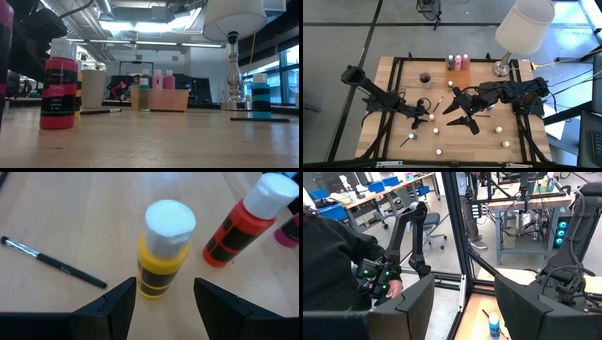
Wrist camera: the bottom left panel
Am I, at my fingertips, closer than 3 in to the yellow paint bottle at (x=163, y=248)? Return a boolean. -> true
